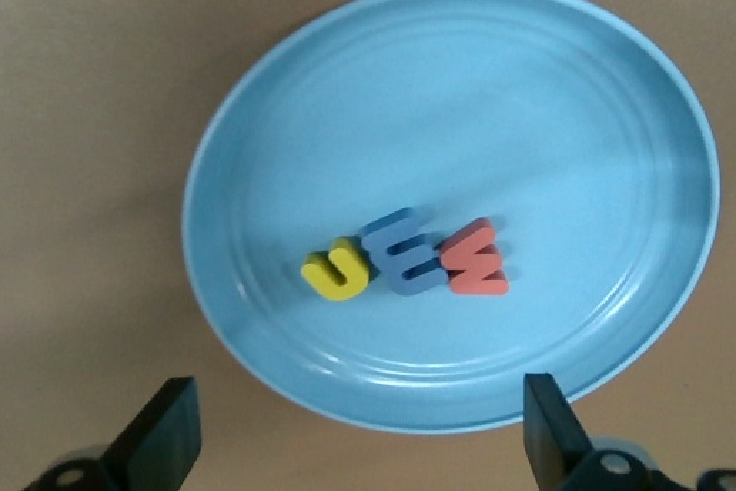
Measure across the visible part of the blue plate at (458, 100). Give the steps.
Actual span ≈ 19.0 cm
Edge pixels: (200, 302), (701, 108)
Span in pixels = √((701 - 200)² + (302 - 108)²) = 537 px
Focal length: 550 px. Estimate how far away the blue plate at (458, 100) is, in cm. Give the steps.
Depth = focal length × actual span / span in pixels = 550 × 19.0 / 537 = 19.5 cm
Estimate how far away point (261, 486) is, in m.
0.306
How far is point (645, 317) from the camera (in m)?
0.231
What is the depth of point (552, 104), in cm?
20.1
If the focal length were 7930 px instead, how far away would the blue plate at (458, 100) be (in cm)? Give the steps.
Depth = focal length × actual span / span in pixels = 7930 × 19.0 / 537 = 280.6 cm
